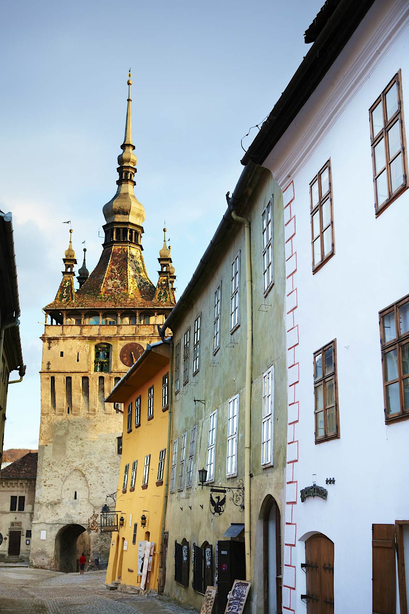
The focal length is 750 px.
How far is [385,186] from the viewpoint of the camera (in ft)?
25.9

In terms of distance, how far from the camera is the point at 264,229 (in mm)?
13667

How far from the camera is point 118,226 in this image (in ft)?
227

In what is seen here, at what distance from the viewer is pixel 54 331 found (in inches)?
2356

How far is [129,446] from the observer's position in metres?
32.8

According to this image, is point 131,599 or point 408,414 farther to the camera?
point 131,599

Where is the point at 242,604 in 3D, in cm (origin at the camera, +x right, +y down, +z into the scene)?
(64, 501, 1258)

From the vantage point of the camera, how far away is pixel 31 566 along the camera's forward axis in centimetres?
5412

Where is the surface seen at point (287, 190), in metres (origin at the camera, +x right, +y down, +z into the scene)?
(1.31, -1.82, 11.71)

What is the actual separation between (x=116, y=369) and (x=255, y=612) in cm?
4720

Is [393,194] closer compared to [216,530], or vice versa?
[393,194]

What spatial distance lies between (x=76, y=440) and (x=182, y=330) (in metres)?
36.3

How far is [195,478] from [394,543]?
12899 millimetres

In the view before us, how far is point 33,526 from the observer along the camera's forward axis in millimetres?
55685

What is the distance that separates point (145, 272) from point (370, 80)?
59491 mm

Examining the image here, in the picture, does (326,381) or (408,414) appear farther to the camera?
(326,381)

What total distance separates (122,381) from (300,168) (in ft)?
67.3

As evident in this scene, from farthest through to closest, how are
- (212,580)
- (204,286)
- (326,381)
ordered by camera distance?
(204,286), (212,580), (326,381)

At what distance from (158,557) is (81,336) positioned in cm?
3704

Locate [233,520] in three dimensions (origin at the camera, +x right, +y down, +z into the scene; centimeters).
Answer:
(56, 417, 1455)

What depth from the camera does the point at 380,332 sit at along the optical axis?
7.77 m

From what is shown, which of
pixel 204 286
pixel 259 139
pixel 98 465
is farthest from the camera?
pixel 98 465

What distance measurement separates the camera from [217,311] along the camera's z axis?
18156mm
